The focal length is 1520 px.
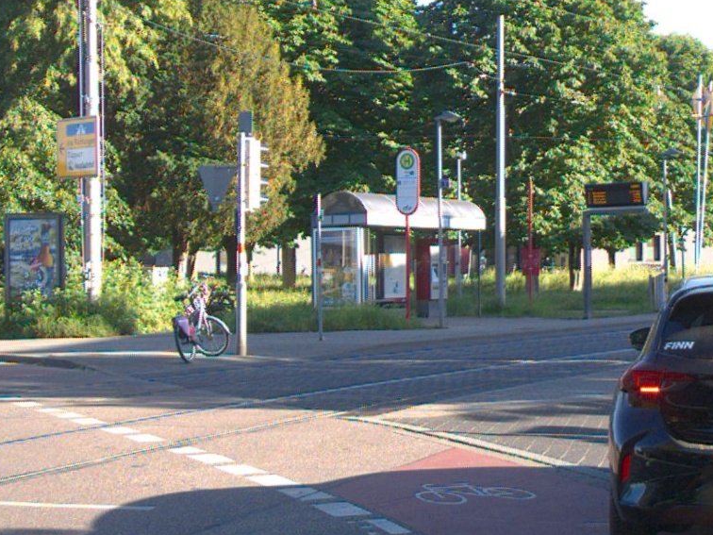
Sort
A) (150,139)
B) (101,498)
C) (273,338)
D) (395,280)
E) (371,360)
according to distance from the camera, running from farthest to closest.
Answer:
(150,139), (395,280), (273,338), (371,360), (101,498)

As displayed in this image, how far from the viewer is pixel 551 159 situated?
184 feet

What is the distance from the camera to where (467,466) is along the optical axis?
11407 millimetres

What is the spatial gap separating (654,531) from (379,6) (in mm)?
53802

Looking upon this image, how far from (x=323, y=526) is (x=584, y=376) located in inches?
435

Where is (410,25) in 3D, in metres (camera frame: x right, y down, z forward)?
(2.17, -9.19, 60.43)

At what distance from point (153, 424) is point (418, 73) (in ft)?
129

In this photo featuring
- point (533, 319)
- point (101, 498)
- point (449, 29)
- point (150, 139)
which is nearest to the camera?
point (101, 498)

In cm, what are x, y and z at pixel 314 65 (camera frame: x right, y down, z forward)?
(-139, -642, 5098)

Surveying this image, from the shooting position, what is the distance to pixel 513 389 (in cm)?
1782

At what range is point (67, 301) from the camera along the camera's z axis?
33895 mm

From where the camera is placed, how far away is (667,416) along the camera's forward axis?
7198 mm

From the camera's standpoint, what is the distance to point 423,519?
9261mm

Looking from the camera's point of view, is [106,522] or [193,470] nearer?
[106,522]

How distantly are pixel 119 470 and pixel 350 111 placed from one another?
145 feet

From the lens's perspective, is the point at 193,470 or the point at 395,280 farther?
the point at 395,280

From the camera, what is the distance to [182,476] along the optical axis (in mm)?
11252

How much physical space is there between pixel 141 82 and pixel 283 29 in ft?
35.6

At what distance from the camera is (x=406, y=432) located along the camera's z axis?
13.7 m

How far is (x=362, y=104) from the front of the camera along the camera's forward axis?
54128mm

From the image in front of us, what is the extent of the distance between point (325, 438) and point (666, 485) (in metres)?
6.39

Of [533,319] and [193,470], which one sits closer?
[193,470]

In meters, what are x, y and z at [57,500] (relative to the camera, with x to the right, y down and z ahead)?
(-1.96, 1.46, 10.19)
